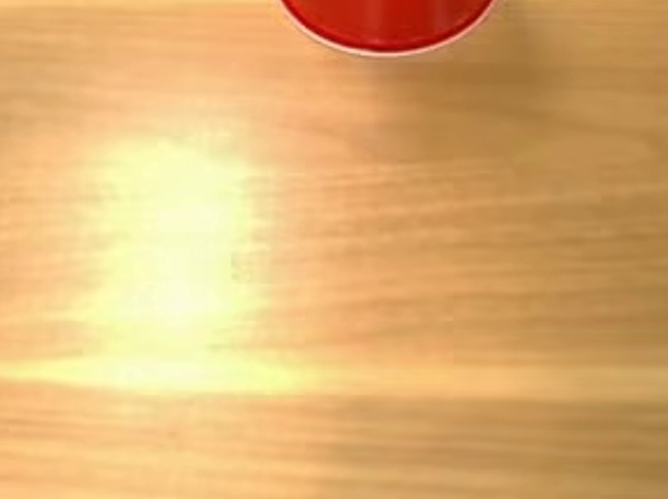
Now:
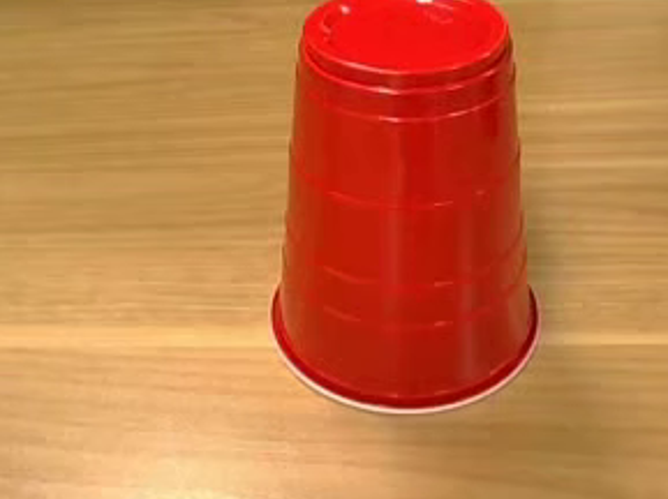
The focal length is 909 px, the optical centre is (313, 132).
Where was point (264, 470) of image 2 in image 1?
[272, 102]
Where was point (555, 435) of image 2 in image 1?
[506, 73]
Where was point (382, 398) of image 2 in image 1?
[367, 44]
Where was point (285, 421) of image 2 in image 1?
[288, 64]
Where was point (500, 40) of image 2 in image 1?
out of view
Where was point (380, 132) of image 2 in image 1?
out of view
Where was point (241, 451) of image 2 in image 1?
[253, 88]
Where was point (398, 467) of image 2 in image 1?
[379, 99]
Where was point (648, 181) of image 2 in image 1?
out of view
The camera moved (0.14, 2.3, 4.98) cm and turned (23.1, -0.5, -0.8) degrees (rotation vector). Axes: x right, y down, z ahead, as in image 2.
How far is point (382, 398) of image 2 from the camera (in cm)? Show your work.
Same point in image 1: (367, 44)
Lens distortion: small
Without the rotation = (367, 44) rotated by (-23.1, 0.5, 0.8) degrees = (376, 421)
Shift in y = 421 - 398 = 23 px
Pixels from centre = 421 - 132 = 289 px
Depth = (focal length * move down - pixels from centre * move ahead) / shift = (909 * 2.3 - 289 * 4.98) / 23 = (2090.7 - 1439.22) / 23 = 651.48 / 23 = 28.3 cm
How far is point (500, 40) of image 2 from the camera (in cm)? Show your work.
Same point in image 1: out of view, so can't triangulate
Estimated depth ≈ 25.9 cm
